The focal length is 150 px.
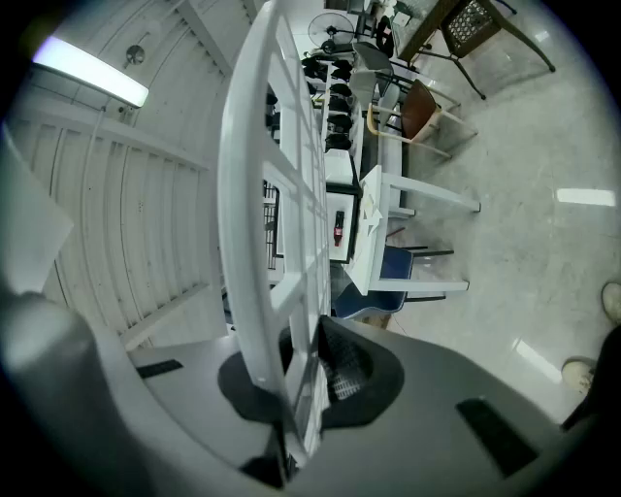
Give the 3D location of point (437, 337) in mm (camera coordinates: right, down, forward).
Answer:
(1108, 800, 960)

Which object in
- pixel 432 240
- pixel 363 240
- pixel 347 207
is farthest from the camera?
pixel 432 240

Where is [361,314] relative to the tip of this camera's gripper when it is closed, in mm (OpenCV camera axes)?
(318, 382, 776)

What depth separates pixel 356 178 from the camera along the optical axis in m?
0.757

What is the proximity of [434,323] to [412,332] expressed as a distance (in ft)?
1.039

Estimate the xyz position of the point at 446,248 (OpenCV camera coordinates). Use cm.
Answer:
(114.3, 0.6, 100.4)

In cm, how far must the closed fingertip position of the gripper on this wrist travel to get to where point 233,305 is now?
7.6

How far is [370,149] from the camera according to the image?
1.708 metres

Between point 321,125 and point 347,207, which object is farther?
point 321,125

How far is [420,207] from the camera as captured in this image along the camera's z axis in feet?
4.320

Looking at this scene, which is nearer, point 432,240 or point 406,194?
point 432,240

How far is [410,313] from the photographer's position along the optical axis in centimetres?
134.8

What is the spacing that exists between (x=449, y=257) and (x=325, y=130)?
1.695 metres

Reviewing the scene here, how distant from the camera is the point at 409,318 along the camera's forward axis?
1.349 metres

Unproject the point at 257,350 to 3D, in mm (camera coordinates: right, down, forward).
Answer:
(-20, 37, 44)

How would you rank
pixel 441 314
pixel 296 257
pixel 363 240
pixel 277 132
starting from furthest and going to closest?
pixel 277 132, pixel 441 314, pixel 363 240, pixel 296 257

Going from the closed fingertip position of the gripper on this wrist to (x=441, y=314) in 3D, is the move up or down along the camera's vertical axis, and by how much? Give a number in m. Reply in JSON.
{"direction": "down", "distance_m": 0.528}

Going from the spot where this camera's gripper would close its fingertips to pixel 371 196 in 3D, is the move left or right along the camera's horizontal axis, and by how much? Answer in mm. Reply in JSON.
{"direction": "right", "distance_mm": 277}

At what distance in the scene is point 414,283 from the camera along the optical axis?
65.7cm

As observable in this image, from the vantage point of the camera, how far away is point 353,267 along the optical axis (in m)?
0.817

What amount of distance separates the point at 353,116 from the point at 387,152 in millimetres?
625

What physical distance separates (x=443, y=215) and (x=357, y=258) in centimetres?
103.2

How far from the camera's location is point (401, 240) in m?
1.607

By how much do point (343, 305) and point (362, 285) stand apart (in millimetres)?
404

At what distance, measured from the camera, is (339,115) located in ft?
3.995

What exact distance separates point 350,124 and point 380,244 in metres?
1.457
